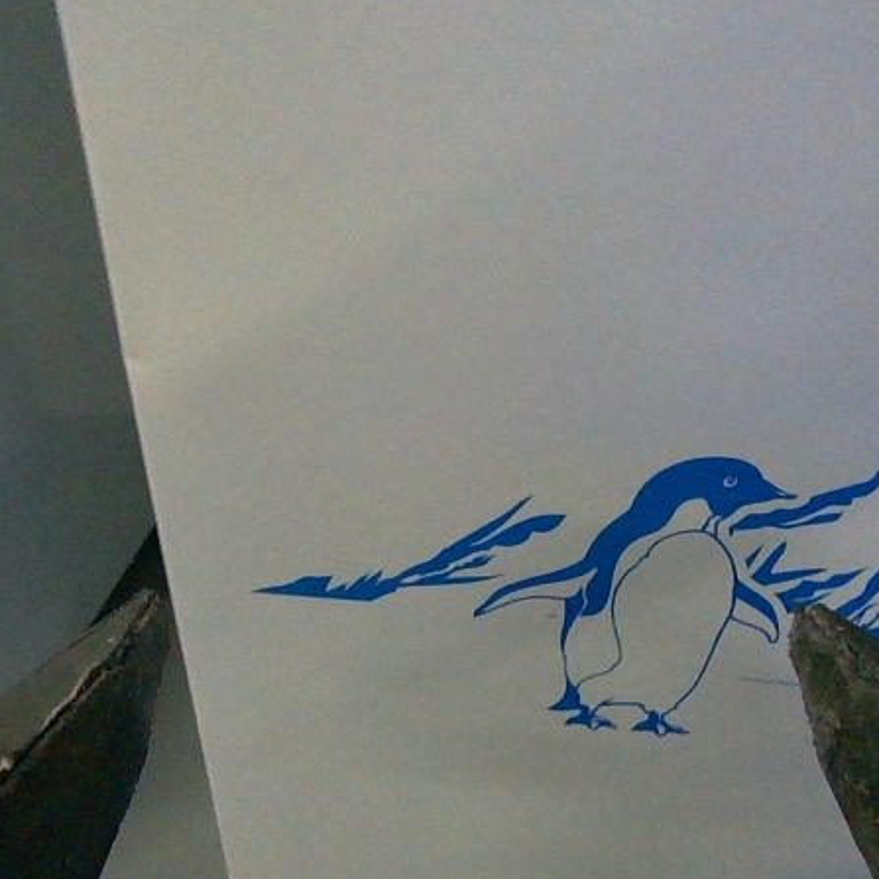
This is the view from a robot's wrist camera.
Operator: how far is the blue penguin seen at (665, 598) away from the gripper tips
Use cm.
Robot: 16.9 cm
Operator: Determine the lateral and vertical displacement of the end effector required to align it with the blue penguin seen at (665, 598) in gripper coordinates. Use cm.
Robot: 7.4 cm right / 9.5 cm down
